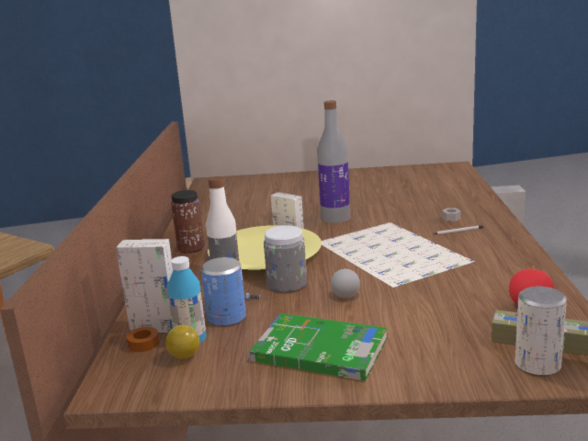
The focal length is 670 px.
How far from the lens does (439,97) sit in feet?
6.781

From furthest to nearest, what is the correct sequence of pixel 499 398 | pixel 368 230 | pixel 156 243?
1. pixel 368 230
2. pixel 156 243
3. pixel 499 398

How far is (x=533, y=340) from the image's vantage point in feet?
3.298

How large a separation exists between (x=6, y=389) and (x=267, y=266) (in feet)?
4.701

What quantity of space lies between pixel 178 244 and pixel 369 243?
44.7 centimetres

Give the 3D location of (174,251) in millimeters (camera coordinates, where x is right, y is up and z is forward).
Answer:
(-287, -74, 1587)

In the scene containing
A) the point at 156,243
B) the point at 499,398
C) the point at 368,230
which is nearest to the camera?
the point at 499,398

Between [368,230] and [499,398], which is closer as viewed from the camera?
[499,398]

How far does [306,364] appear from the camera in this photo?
3.510 ft

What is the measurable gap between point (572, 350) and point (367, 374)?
329 mm

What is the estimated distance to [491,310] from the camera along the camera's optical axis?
1222mm

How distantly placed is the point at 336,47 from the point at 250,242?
29.45 inches

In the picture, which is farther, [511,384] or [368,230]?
[368,230]

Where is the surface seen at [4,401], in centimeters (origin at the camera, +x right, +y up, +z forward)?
(-98.1, -61.1, 222.3)

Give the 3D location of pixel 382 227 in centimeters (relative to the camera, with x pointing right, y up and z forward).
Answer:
(21.6, -1.7, 164.5)

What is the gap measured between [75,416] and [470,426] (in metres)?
1.319

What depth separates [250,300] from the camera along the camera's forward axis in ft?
4.324

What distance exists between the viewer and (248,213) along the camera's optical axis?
1.806 m

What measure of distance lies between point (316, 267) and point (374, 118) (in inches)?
31.36

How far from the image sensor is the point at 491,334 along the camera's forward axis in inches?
44.06

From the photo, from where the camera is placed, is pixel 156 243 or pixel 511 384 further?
pixel 156 243

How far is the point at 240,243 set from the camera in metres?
1.587

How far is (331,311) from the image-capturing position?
4.118ft
